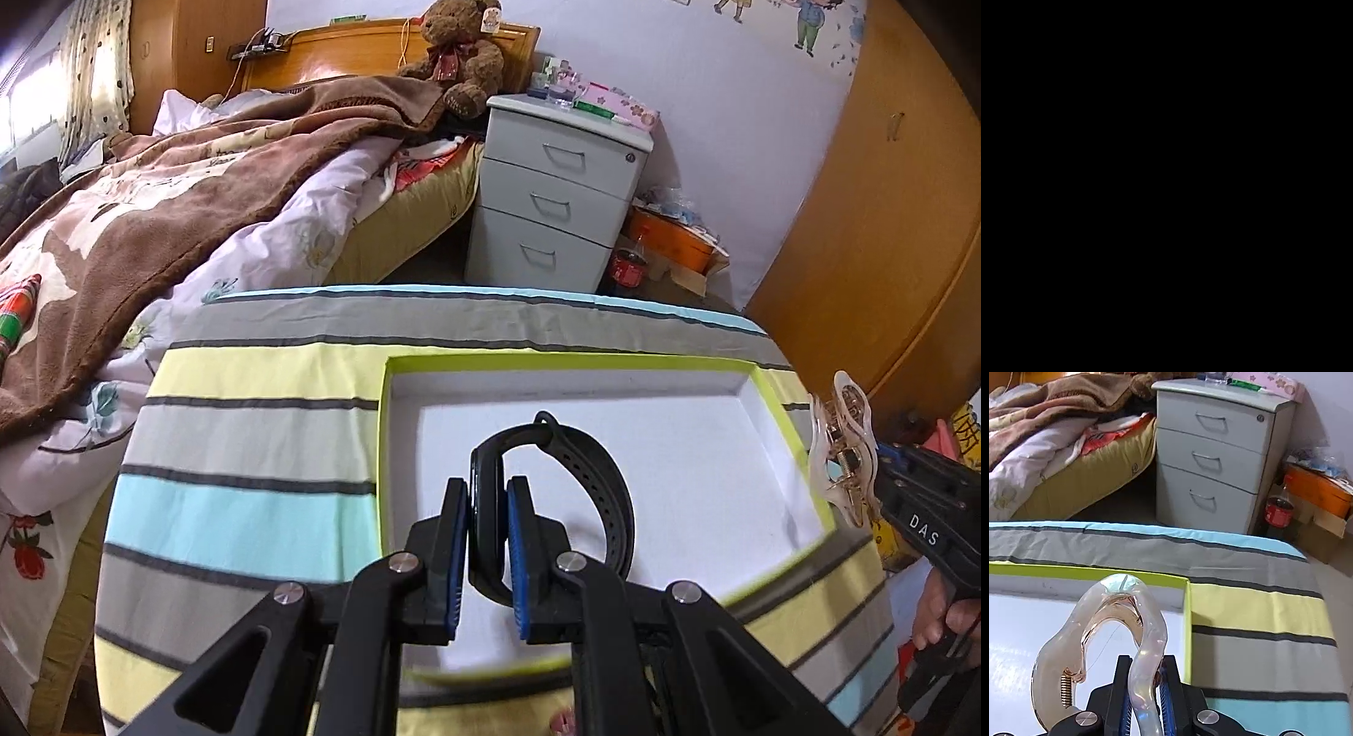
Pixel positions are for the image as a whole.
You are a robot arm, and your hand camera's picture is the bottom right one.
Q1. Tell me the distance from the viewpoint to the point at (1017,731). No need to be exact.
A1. 13 centimetres

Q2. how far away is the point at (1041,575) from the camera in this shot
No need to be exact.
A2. 21 centimetres

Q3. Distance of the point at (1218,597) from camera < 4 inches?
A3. no

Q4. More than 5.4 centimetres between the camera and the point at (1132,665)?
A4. yes

